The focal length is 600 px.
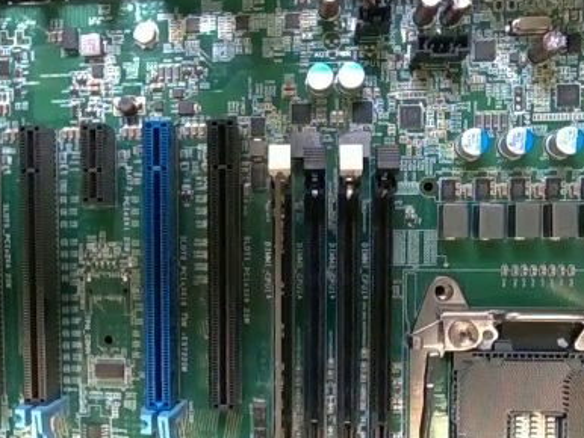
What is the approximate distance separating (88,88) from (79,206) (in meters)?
0.039

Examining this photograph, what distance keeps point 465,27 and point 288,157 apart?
2.73 inches

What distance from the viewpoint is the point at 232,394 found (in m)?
0.182

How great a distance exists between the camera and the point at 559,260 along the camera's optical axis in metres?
0.188

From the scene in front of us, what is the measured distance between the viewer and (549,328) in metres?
0.187

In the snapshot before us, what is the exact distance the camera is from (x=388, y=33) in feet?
0.631

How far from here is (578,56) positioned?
0.624ft

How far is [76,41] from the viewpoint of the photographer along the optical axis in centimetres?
19.5

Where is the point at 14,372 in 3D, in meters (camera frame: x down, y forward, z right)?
(0.052, 0.191, -0.094)

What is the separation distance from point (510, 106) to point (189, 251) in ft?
0.357

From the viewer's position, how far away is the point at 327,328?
0.188 m

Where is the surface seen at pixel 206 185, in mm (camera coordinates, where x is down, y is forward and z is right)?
(-11, 192, -28)

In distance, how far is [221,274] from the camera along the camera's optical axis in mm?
186

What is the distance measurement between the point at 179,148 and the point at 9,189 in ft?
0.195

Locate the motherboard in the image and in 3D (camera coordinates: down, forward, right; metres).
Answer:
[115,292], at (0.024, 0.192, -0.058)
